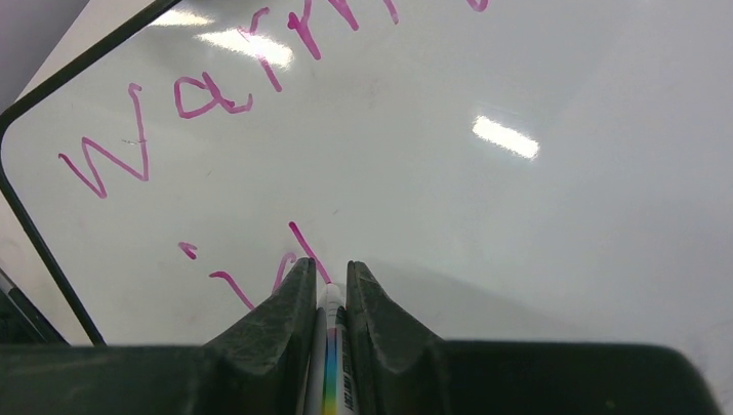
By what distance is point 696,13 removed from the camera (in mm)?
160

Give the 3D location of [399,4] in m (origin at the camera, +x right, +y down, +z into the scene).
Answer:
(0.012, -0.076, 0.168)

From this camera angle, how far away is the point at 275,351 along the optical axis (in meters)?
0.073

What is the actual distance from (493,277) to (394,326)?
4.00 inches

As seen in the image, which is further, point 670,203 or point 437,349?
point 670,203

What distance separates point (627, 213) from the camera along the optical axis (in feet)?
0.567

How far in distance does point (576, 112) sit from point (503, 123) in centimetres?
2.6

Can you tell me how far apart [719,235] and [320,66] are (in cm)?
16.3

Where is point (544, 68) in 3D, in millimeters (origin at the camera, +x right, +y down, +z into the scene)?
(65, -51, 167)

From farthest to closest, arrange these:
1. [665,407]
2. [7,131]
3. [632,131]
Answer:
1. [7,131]
2. [632,131]
3. [665,407]

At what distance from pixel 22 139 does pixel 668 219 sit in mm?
272

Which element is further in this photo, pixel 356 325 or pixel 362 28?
pixel 362 28

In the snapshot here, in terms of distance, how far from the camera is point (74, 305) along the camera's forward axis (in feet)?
0.658

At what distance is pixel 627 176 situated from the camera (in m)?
0.171

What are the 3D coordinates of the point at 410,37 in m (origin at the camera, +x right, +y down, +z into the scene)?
(0.016, -0.064, 0.169)

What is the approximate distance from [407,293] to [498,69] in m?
0.094

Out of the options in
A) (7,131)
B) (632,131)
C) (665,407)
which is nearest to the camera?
(665,407)

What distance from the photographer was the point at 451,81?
171mm

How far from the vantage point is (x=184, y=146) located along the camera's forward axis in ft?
0.602

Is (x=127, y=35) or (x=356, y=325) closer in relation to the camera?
(x=356, y=325)

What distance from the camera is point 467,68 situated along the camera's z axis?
0.169 m

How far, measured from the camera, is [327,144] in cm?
17.8

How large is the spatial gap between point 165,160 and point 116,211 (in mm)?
34
